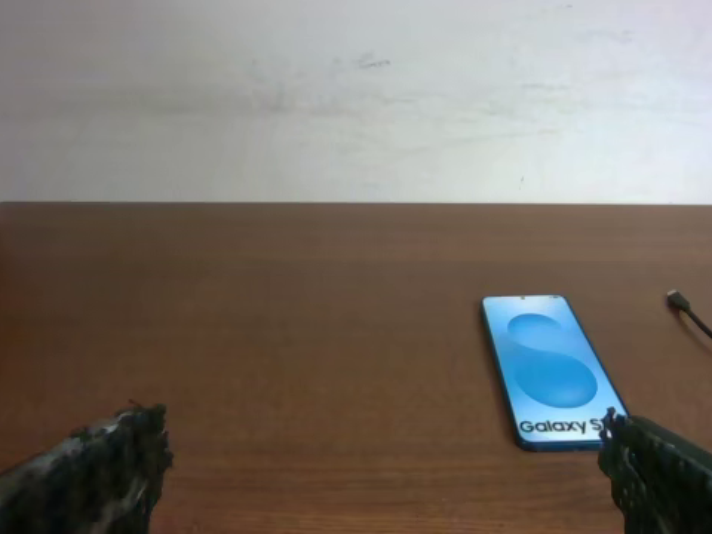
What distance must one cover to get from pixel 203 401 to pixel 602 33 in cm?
53.3

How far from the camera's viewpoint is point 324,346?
1.263 ft

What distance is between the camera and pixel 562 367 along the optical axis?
0.334 m

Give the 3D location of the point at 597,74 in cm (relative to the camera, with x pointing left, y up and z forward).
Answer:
(-27.2, 21.7, 52.0)

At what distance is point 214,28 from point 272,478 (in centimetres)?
48.1

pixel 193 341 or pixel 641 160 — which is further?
pixel 641 160

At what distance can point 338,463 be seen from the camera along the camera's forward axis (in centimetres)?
28.9

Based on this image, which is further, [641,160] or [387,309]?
[641,160]

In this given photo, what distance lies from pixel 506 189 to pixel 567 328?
0.277 metres

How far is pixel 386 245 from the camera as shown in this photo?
1.721 ft

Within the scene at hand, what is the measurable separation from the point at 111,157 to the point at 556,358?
0.586 meters

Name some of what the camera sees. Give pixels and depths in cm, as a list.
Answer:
- pale wall (395, 89): 55.7 cm

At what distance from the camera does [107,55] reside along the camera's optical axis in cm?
57.7

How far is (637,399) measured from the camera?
0.312m

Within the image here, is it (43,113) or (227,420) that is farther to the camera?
(43,113)

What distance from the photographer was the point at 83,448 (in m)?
0.077

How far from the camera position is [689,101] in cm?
52.2

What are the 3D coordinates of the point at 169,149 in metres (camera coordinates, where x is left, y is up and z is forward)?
(0.233, 0.149, 0.626)
